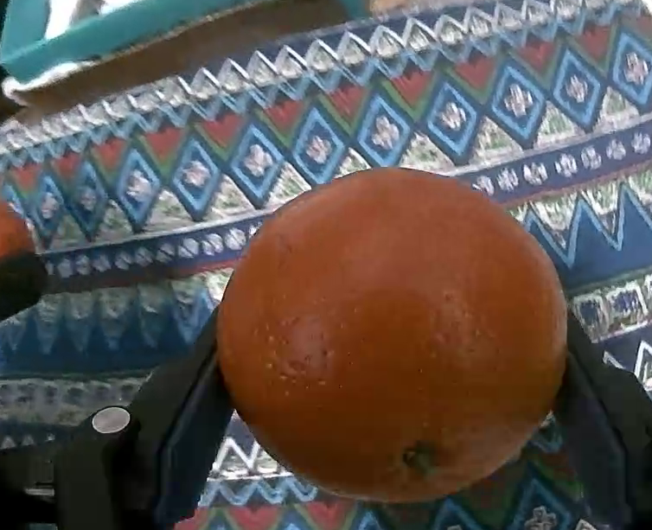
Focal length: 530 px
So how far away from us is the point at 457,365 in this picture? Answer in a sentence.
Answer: The camera is 7.6 centimetres from the point at 457,365.
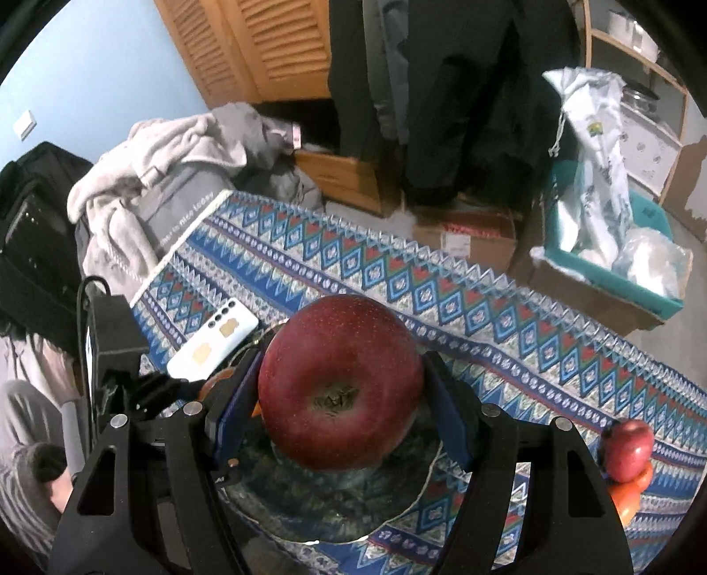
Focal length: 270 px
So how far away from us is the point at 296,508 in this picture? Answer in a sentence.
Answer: The camera is 21.5 centimetres from the point at 296,508.
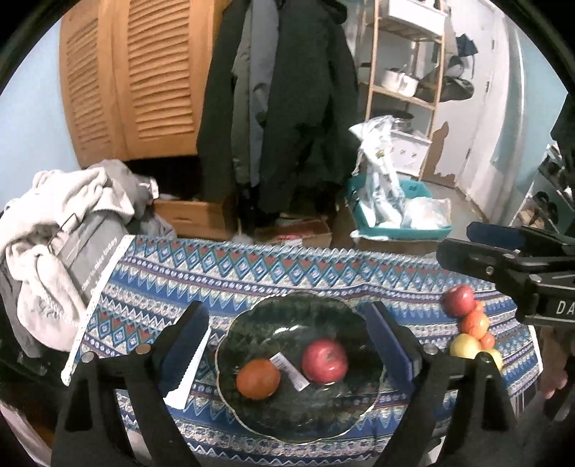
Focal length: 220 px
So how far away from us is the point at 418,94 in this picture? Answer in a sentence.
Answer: The camera is 67.9 centimetres from the point at 418,94.
